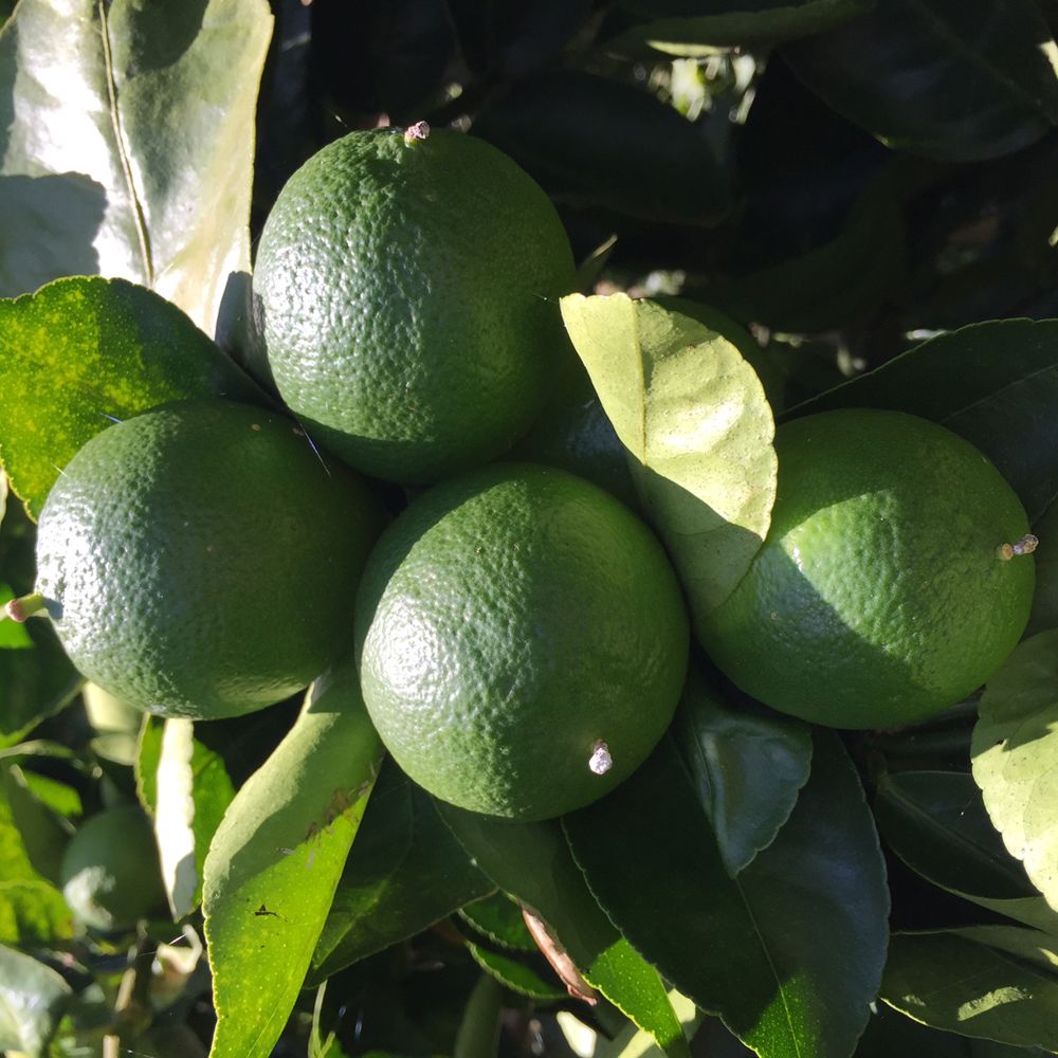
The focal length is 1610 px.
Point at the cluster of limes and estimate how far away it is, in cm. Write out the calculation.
Location: (489, 548)
Edge pixels: (89, 444), (1022, 622)
Apparent span = sqrt((1022 - 89)**2 + (622 - 444)**2) = 950 px
Physical span ~ 15.4 cm
Depth = focal length * physical span / apparent span = 1610 * 15.4 / 950 = 26.1 cm
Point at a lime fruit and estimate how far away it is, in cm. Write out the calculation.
Location: (412, 301)
Edge pixels: (399, 129), (421, 481)
Apparent span = sqrt((421 - 399)**2 + (481 - 129)**2) = 353 px
Physical span ~ 5.8 cm
Depth = focal length * physical span / apparent span = 1610 * 5.8 / 353 = 26.5 cm
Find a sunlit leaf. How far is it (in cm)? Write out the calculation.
Location: (682, 434)
Edge pixels: (622, 294), (743, 573)
Apparent span = sqrt((743 - 622)**2 + (573 - 294)**2) = 304 px
Physical span ~ 4.8 cm
Depth = focal length * physical span / apparent span = 1610 * 4.8 / 304 = 25.4 cm
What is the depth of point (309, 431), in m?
0.278
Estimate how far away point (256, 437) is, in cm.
27.4
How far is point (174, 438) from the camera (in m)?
0.268
